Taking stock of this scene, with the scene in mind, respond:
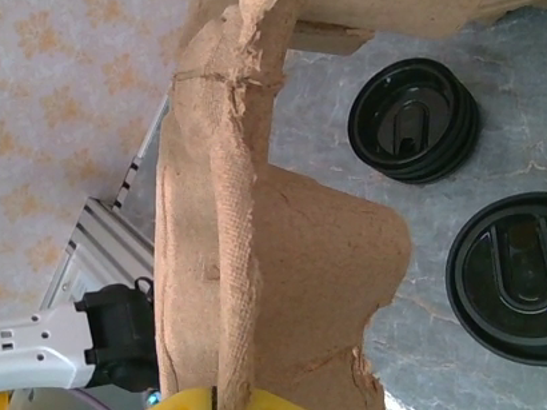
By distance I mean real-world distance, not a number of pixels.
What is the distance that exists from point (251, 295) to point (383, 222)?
0.159ft

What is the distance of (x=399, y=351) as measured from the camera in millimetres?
425

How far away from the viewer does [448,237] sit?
16.55 inches

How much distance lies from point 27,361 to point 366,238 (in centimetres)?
37.7

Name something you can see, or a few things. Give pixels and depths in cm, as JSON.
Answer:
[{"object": "coffee", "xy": [543, 277], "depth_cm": 26.6}, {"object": "lid", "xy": [412, 120], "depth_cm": 41.3}]

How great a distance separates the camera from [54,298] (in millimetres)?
760

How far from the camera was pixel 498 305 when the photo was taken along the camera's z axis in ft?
0.901

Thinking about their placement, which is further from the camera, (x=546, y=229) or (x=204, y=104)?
(x=546, y=229)

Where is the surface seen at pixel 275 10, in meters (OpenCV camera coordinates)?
(0.000, -0.030, 0.082)

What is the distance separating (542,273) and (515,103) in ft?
0.621

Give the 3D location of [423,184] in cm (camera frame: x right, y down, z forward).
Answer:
(12.3, -1.6, 44.3)

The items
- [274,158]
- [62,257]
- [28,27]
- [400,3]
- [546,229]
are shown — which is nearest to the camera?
[400,3]

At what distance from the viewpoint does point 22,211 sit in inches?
27.36

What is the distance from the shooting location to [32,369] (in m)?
0.396

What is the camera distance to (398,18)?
0.350 feet

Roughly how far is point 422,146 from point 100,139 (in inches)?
19.32

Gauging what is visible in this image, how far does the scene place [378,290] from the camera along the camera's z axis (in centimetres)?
11.4

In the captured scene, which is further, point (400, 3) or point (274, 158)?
point (274, 158)
